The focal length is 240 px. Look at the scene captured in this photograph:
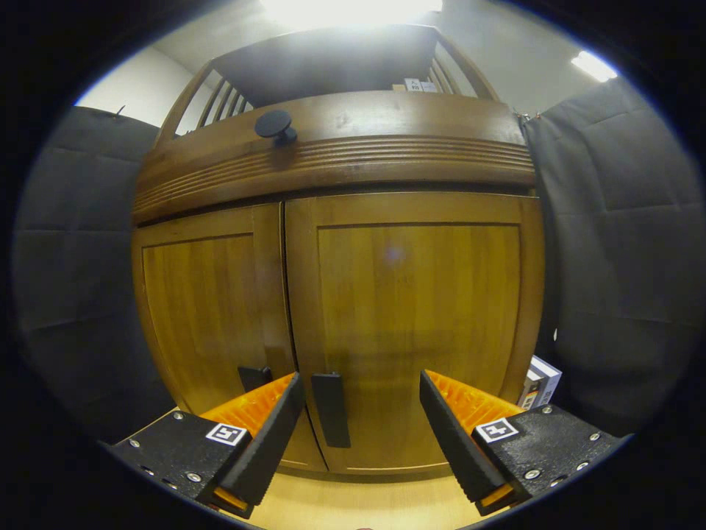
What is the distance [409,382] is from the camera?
8.37 inches

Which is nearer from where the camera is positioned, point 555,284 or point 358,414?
point 358,414

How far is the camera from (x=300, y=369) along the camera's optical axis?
224 millimetres

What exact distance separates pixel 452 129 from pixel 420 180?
0.081 meters

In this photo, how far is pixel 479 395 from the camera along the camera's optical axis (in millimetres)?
91

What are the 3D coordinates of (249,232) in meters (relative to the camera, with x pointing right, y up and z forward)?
(-0.104, 0.038, 0.219)

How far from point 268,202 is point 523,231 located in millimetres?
257

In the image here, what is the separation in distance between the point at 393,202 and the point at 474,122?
5.77 inches

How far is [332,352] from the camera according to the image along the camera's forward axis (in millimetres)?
218

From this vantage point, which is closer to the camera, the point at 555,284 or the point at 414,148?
the point at 414,148

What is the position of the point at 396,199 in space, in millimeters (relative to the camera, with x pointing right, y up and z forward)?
(38, 66, 200)

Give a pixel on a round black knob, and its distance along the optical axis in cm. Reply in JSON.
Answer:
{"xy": [274, 125], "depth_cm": 17.4}

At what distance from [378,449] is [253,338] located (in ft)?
0.793

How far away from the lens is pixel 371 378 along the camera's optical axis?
0.709ft

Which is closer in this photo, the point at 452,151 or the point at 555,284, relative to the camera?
the point at 452,151

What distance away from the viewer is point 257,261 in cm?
22.0

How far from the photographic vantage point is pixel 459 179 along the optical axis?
0.189 metres

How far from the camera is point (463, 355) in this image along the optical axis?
20.5 cm
